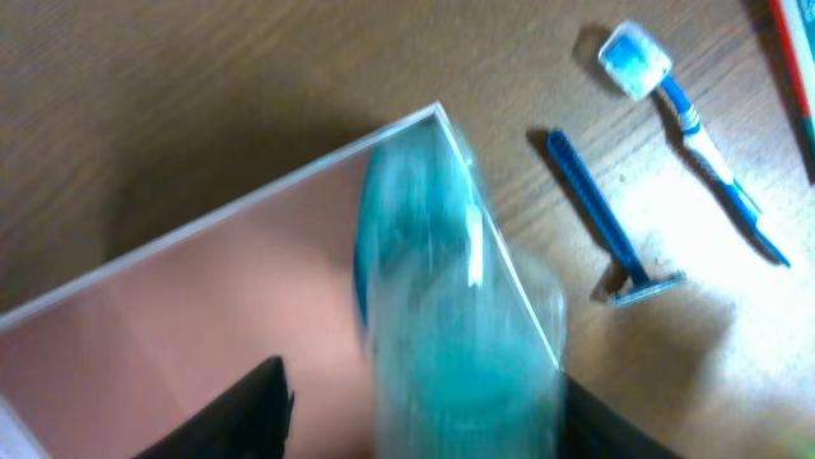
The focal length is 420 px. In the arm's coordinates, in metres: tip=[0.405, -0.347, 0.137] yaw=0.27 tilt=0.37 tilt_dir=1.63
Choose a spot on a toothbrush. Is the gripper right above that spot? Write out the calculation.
Toothbrush: pixel (632, 56)
Spot straight below the gripper: (387, 264)
Offset right in the picture ~ 0.129 m
Offset up in the picture ~ 0.115 m
Picture right, in the arm's axes = (cos(yaw), sin(yaw)) = (cos(0.27), sin(0.27)) = (0.964, 0.267)
Picture up, in the arm's axes = (-sin(yaw), cos(yaw)) = (-0.267, 0.964)
Move = offset right * picture right + offset up * picture up = 0.129 * (0.964, 0.267) + 0.115 * (-0.267, 0.964) = (0.094, 0.145) m
Goal = tip + move = (0.405, -0.347) + (0.094, 0.145) = (0.499, -0.202) m
Distance to move = sqrt(0.094**2 + 0.145**2) = 0.173 m
Lined up (within 0.02 m)? 0.173 >= 0.02, so no
